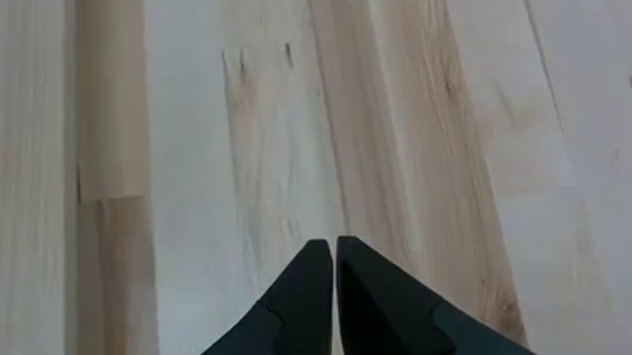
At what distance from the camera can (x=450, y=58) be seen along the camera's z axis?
0.935 ft

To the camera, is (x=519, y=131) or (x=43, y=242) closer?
(x=43, y=242)

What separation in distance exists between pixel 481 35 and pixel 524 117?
0.052 m

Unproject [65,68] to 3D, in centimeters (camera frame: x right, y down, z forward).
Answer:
(-11.9, -5.2, 23.3)

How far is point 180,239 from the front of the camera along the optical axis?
10.04 inches

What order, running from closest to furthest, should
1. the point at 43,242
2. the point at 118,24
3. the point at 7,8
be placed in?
1. the point at 43,242
2. the point at 7,8
3. the point at 118,24

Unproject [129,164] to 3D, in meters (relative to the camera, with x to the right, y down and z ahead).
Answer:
(-0.100, -0.007, 0.265)

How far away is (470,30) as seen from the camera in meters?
0.290

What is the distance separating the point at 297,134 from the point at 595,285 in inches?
6.42

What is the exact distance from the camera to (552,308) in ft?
0.819

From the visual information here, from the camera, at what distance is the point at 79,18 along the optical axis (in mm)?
288

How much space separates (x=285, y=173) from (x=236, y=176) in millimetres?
25

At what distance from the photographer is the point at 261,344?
0.203 ft

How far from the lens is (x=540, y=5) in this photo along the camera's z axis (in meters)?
0.295

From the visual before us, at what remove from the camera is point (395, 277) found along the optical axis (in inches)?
3.37

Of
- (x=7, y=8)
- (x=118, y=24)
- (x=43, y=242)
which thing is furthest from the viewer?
(x=118, y=24)

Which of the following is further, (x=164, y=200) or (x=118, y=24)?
(x=118, y=24)

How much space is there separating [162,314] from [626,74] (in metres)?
0.275

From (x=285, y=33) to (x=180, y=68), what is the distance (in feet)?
0.205

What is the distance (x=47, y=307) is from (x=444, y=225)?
18.5cm

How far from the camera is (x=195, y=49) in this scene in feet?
0.932

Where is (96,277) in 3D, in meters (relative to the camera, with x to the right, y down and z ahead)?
(-0.110, 0.050, 0.249)

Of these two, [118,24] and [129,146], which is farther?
[118,24]
